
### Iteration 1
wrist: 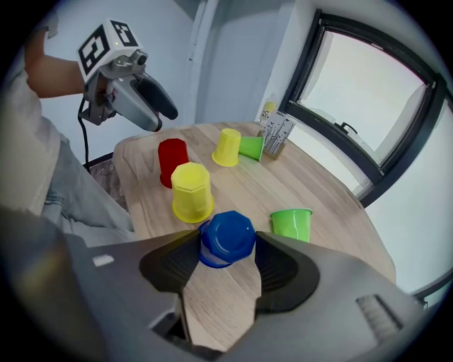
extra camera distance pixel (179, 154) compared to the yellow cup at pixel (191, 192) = 4.4 cm
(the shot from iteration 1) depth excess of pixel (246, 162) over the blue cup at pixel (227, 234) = 20.8 cm
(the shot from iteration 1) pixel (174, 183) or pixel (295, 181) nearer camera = Pixel (174, 183)

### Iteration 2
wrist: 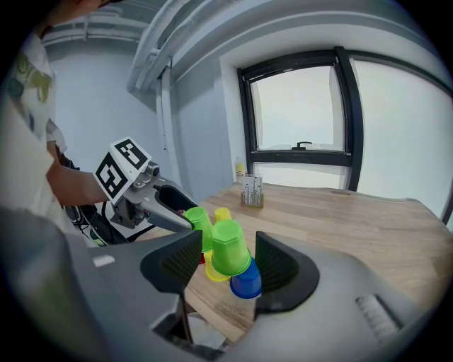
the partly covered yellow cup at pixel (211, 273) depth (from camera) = 18.7 cm
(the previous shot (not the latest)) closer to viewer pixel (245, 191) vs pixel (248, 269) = Pixel (248, 269)
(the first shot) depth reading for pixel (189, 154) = 27.3 cm
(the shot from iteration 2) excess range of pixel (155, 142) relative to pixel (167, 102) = 39.2 cm
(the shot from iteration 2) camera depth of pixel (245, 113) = 89.5 cm
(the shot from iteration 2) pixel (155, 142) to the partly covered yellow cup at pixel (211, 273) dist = 161.8 cm
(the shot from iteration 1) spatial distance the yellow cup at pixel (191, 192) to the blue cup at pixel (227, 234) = 6.1 cm
